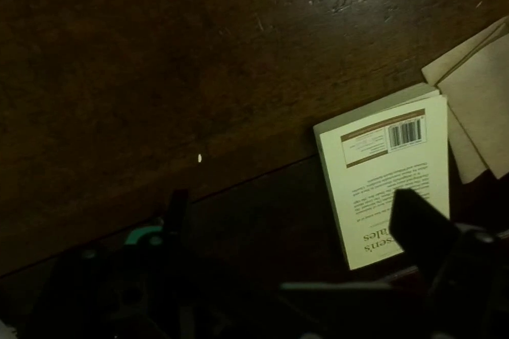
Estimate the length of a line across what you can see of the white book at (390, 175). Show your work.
Physical span ≈ 13.2 cm
Edges: (328, 191), (448, 161)
Apparent span = √((448 - 328)² + (191 - 161)²) = 124 px
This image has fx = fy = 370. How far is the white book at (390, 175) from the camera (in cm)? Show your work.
Depth = focal length × physical span / apparent span = 370 × 13.2 / 124 = 39.4 cm
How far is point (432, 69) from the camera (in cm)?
38.8
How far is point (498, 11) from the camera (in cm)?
37.8
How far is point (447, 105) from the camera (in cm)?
36.6
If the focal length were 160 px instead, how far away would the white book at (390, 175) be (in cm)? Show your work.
Depth = focal length × physical span / apparent span = 160 × 13.2 / 124 = 17.0 cm
